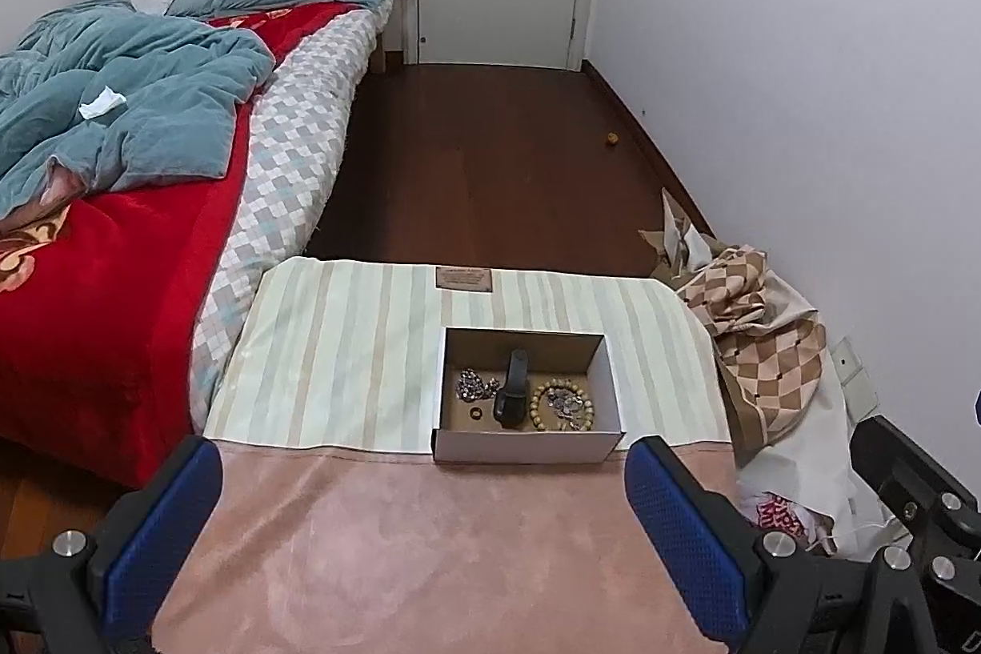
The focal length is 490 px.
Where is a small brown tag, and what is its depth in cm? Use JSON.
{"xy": [449, 277], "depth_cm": 65.9}
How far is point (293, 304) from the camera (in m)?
0.622
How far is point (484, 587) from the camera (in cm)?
39.0
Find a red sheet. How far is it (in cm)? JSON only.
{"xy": [49, 335], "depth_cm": 52.2}
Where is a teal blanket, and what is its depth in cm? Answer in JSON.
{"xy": [14, 133], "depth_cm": 71.4}
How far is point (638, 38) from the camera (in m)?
1.690
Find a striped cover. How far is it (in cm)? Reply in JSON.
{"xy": [334, 360], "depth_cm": 56.6}
